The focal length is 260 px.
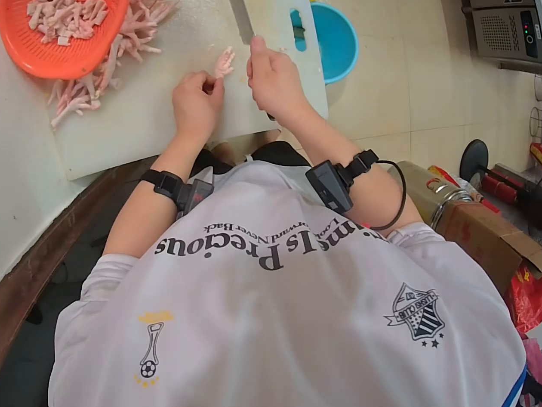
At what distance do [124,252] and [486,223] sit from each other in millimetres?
1304

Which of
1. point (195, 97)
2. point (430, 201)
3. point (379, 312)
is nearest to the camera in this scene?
point (379, 312)

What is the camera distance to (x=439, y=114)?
61.31 inches

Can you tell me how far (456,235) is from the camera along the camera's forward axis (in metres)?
0.96

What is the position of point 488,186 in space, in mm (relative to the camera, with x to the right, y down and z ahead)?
(2002, -138, 1804)

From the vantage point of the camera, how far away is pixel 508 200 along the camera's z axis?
5.010 ft

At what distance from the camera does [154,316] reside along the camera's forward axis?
18.6 cm

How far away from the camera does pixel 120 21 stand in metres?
0.28

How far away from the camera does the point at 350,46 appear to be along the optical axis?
0.98 metres

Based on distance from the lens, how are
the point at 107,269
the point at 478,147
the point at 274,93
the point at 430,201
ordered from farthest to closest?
the point at 478,147
the point at 430,201
the point at 274,93
the point at 107,269

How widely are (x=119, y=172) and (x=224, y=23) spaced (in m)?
0.63

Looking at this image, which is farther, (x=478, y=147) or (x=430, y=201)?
(x=478, y=147)

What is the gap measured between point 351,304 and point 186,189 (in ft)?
0.98

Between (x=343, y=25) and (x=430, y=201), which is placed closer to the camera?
(x=343, y=25)

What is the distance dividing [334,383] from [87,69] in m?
0.51

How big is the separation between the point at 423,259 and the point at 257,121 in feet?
1.27

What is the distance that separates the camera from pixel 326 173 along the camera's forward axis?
0.32 metres

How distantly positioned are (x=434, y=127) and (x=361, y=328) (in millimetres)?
1902

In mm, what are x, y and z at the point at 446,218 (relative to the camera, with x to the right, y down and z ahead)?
(863, 75, 1082)

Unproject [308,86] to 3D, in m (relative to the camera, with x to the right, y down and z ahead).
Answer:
(0.079, -0.234, 0.493)

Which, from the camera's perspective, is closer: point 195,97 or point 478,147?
point 195,97

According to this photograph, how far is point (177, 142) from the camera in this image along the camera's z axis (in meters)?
0.38

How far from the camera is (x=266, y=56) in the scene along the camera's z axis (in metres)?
0.32
